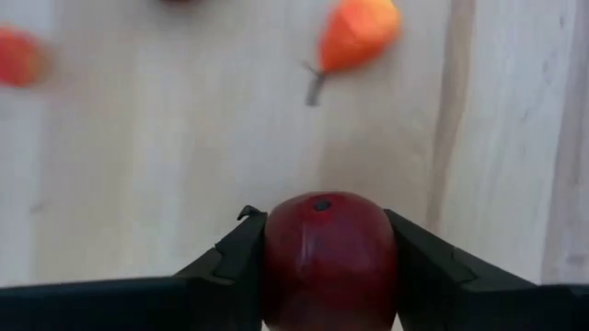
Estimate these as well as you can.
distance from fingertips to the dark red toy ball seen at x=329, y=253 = 3.4 centimetres
